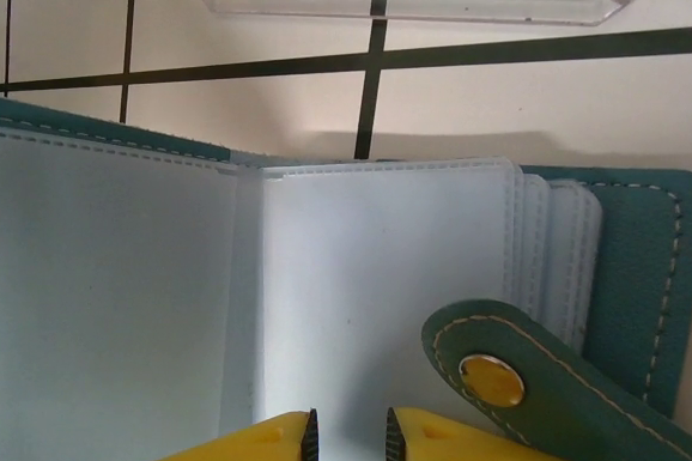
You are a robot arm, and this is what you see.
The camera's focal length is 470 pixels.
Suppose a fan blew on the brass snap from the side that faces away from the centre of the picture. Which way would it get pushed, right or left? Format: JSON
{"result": "left"}
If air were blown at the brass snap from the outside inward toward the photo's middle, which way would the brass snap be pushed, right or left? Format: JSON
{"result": "left"}
